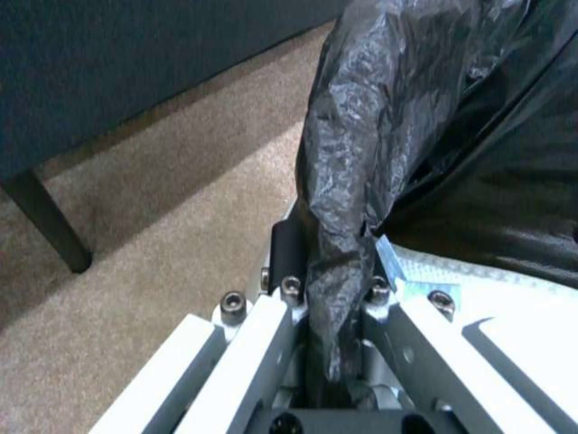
What's the distance to the spot at pixel 24,280 from the camera position? Report lengths in inches. 14.2
For this image, determine the depth of the spot at pixel 188,107. Report lengths in inches. 20.4
what depth is the spot at pixel 428,362 at
Report lengths in inches. 2.9
Along the viewing direction, how far away is the spot at pixel 102,183? Report lengths in inches. 16.9
